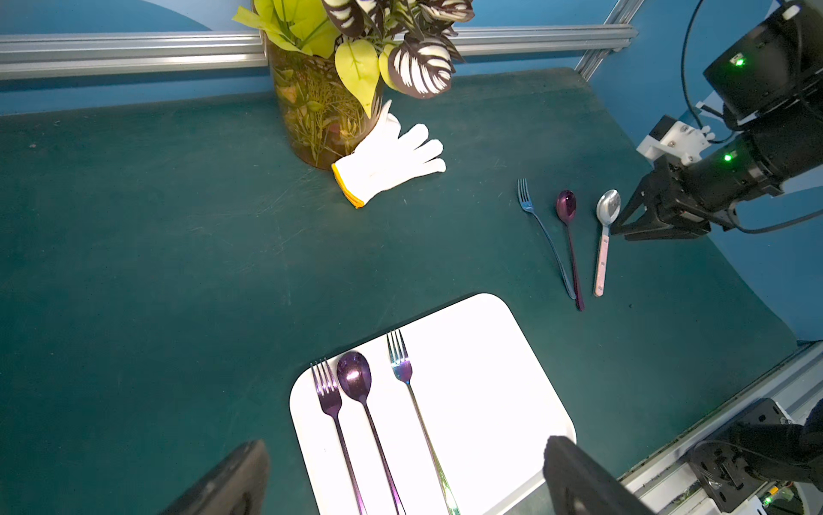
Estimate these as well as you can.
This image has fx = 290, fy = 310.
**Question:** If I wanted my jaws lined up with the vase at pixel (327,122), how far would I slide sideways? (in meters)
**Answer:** Best guess: 0.10 m to the left.

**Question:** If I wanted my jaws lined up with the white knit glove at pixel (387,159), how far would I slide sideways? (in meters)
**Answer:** Best guess: 0.03 m to the left.

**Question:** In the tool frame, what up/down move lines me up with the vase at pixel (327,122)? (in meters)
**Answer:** For the arm to point straight at the vase at pixel (327,122), its up/down shift in the end effector's frame is 0.09 m up.

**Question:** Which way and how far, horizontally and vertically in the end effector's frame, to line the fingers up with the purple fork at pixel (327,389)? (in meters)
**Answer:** Move 0.09 m to the left and 0.17 m down.

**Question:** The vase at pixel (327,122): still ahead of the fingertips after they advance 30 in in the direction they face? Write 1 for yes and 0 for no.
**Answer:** 0

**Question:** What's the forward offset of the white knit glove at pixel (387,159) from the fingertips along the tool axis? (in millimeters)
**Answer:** 417 mm from the fingertips.

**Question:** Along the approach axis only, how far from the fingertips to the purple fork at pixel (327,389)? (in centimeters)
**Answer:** About 18 cm along the axis.

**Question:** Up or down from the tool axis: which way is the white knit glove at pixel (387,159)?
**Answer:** Move up.

